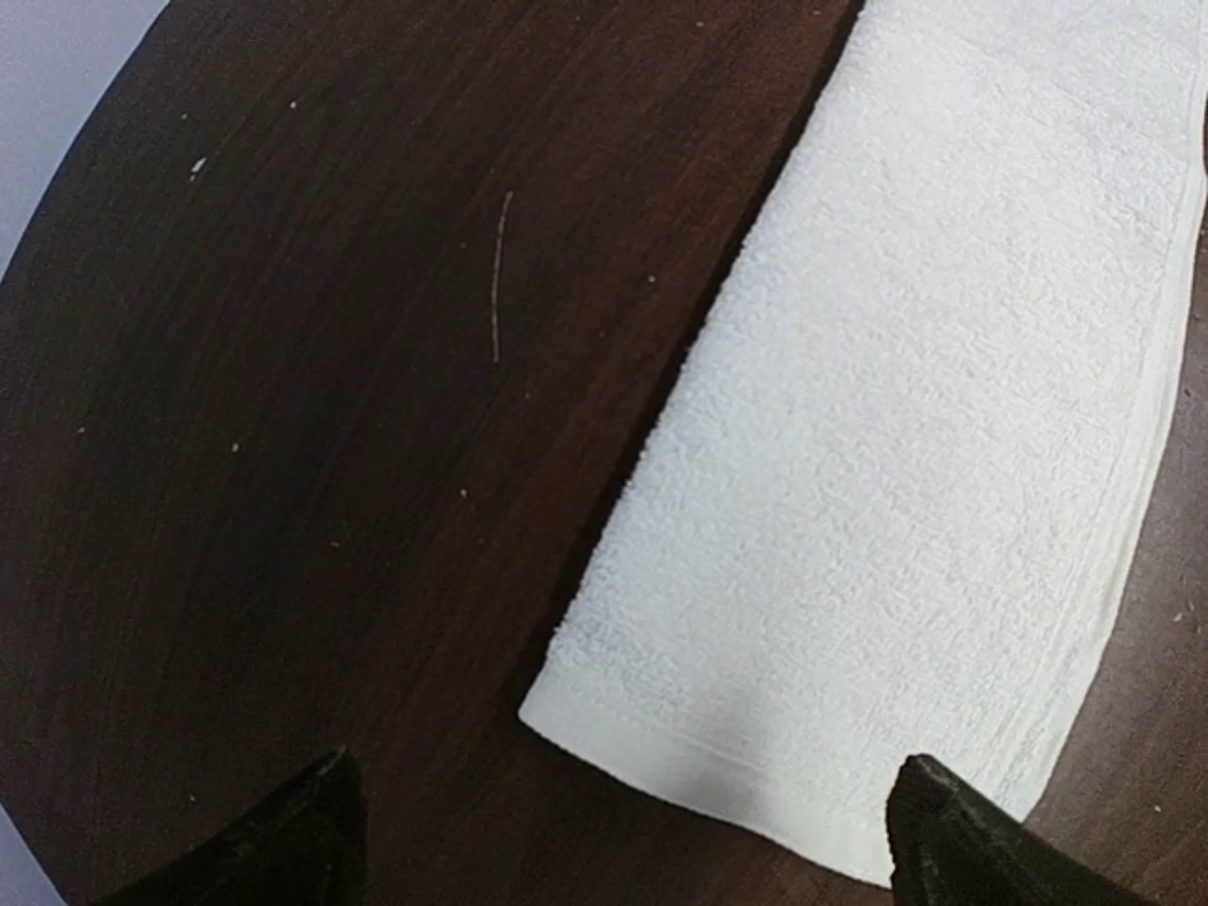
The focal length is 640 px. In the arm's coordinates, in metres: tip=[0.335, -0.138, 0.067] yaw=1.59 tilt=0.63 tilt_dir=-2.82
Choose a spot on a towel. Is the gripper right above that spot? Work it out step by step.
Towel: at (861, 557)
Spot straight below the gripper: (676, 726)
Error right in the picture ≈ 0.046 m
Error up in the picture ≈ 0.041 m
Picture right, in the arm's axes = (cos(yaw), sin(yaw)) = (cos(1.59), sin(1.59)) = (-0.019, 1.000)
Picture up, in the arm's axes = (-sin(yaw), cos(yaw)) = (-1.000, -0.019)
Move = error right · picture right + error up · picture up = 0.046 · (-0.019, 1.000) + 0.041 · (-1.000, -0.019) = (-0.042, 0.045) m
Target = tip + move = (0.335, -0.138) + (-0.042, 0.045) = (0.293, -0.093) m
Distance to move = √((-0.042)² + 0.045²) = 0.062 m
Lined up (within 0.02 m)? 0.062 ≥ 0.02, so no
